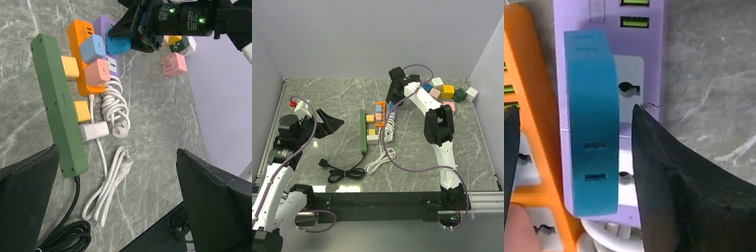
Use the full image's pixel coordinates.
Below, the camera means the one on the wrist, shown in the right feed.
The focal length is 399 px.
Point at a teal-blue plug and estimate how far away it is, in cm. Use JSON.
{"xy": [590, 120], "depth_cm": 13.5}
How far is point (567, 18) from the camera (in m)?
0.177
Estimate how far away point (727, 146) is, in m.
0.217
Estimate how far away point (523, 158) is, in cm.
21.6
